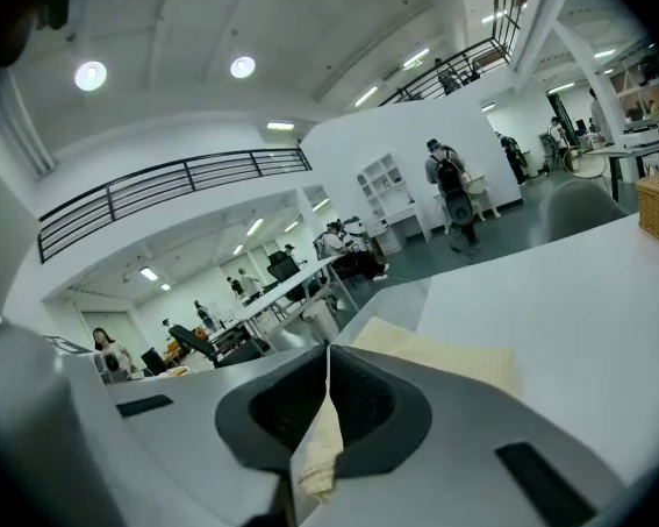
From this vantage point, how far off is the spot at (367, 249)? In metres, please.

~3.890m

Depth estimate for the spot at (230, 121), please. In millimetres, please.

~3526mm

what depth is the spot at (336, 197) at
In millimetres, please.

~4370mm

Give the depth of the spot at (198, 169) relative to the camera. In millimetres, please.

~2808mm

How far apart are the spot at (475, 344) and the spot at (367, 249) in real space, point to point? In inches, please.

~147.6in

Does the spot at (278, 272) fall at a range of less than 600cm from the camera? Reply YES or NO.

YES

